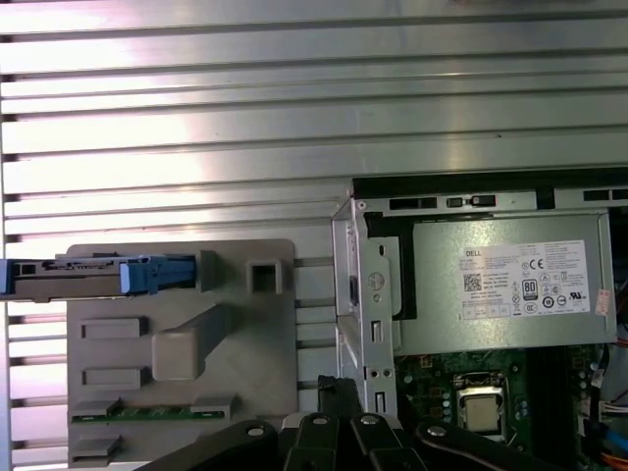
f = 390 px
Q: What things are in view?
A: An open computer case with a labelled power supply, a green circuit board, cables, a grey fixture, a blue and black part, a green memory-like stick, a black gripper and a ridged metal surface.
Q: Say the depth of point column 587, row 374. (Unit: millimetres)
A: Roughly 356 millimetres
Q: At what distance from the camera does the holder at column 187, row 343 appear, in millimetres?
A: Roughly 232 millimetres
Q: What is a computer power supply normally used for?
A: Supplying electricity to computer parts
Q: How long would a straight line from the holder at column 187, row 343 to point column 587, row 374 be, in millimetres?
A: Roughly 358 millimetres
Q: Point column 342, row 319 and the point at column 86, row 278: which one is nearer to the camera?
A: The point at column 86, row 278
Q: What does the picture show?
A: A robot gripper is above an opened Dell desktop computer, next to a grey fixture holding computer parts on a ridged metal surface.
